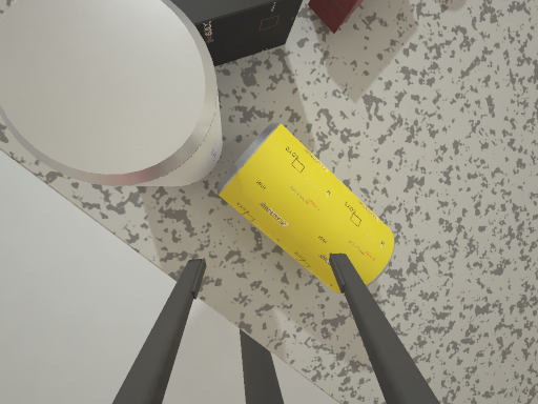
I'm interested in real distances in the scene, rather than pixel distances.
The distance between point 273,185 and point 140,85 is 3.1 in.
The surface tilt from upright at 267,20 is 0°.
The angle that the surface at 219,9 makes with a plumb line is 89°.
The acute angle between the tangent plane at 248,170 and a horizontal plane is 17°.
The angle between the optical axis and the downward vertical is 11°.
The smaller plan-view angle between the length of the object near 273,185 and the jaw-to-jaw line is 43°.
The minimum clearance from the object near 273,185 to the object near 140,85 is 0.5 in.
